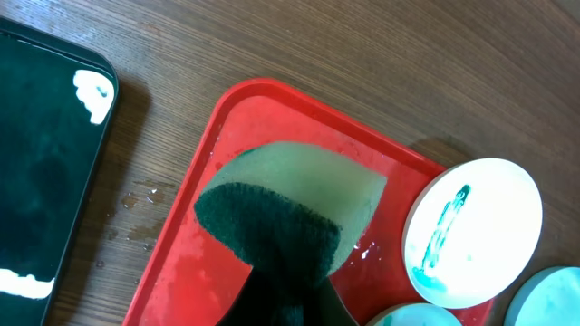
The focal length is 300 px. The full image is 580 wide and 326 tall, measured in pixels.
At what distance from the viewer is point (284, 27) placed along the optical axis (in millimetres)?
285

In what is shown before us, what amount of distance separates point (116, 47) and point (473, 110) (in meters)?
0.39

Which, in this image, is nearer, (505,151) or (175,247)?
(175,247)

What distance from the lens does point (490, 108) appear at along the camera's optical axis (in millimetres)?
363

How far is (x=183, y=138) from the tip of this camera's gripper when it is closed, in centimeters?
20.7

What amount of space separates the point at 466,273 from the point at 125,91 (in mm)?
429

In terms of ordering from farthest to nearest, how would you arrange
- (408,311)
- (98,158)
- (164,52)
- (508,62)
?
(508,62), (408,311), (164,52), (98,158)

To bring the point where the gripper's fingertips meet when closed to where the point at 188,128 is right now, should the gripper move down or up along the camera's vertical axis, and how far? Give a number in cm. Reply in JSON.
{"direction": "up", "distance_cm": 6.6}

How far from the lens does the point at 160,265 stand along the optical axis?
10.62 inches

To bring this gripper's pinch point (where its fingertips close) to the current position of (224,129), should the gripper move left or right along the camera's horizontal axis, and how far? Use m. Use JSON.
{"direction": "left", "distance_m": 0.061}

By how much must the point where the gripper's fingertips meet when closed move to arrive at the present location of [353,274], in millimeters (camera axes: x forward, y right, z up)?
(235, 72, -91)

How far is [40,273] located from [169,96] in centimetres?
18.6

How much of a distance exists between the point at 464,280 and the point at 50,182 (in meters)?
0.45

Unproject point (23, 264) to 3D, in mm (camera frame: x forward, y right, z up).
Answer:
(242, -222, -84)

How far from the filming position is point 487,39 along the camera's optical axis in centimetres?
35.2

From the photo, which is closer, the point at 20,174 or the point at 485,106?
the point at 20,174

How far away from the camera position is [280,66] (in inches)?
11.31

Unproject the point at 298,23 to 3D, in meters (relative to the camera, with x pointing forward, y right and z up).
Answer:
(0.288, 0.008, 0.138)

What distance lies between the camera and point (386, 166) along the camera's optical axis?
32.6cm

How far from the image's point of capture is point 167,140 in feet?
0.87

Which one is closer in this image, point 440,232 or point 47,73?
point 47,73

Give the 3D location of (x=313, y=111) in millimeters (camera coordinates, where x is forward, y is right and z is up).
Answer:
(288, 22, 51)

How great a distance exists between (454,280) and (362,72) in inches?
10.95

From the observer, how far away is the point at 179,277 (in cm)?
27.8

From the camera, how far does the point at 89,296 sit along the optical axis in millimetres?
260

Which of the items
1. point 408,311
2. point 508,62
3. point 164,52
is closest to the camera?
point 164,52
